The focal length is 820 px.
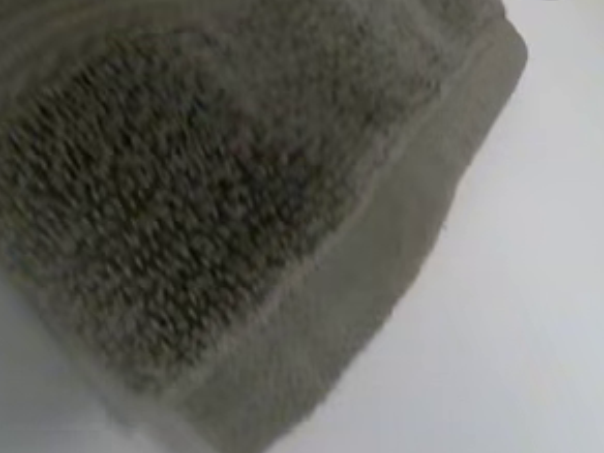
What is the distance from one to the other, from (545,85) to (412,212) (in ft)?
0.430

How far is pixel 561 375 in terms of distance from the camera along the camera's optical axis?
0.788 feet

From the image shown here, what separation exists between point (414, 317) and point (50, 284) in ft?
0.316

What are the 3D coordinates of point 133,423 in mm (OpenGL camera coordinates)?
(-30, -35, -149)

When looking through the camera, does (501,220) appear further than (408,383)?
Yes

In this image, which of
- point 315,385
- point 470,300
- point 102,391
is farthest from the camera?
point 470,300

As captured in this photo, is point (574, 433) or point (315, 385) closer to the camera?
point (315, 385)

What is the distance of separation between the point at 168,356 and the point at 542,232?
0.152 meters

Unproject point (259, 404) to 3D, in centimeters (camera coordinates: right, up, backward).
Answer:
(-0.9, -3.5, -16.8)

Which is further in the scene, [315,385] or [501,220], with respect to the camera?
[501,220]

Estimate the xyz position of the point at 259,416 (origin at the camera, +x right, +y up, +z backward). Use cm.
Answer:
(-0.9, -3.7, -16.7)

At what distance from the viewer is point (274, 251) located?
18.3 cm

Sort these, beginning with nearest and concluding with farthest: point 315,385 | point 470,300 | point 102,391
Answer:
1. point 102,391
2. point 315,385
3. point 470,300

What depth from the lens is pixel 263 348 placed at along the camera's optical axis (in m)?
0.174

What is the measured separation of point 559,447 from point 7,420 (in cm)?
14.8

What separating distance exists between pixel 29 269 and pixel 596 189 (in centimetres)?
22.6

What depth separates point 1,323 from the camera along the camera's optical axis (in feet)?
0.459

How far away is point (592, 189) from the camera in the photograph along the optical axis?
0.307m

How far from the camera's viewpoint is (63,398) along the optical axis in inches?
5.59

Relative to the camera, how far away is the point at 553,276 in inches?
10.26

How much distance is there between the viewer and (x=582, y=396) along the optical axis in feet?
0.797

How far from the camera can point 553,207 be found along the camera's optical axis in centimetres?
28.0

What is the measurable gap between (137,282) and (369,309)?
0.203ft
